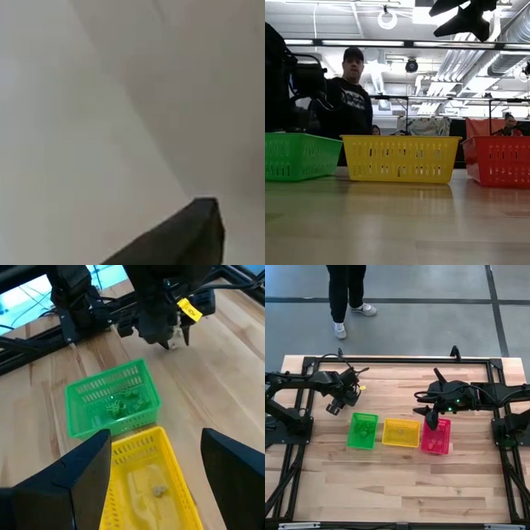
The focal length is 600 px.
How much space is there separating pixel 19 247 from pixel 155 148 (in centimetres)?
3.8

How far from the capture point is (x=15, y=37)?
0.364ft

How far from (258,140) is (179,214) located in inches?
0.71

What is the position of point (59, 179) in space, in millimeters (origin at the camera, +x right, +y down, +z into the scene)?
(-13, 9, 118)

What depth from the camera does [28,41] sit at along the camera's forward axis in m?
0.11

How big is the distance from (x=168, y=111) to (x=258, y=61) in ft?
0.06

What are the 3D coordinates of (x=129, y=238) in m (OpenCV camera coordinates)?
(0.000, 0.020, 0.116)

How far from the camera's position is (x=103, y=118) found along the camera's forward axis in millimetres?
109

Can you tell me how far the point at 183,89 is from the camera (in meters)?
0.10

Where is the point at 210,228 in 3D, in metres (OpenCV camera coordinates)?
(0.012, 0.015, 0.091)

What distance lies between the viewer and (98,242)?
119mm

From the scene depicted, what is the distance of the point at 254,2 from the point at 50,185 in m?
0.05

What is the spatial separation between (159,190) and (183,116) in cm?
1.5

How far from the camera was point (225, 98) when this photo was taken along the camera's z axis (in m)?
0.10

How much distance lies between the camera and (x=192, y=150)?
0.343 feet

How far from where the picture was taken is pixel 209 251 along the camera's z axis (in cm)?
8.9

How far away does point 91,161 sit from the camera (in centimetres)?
11.4
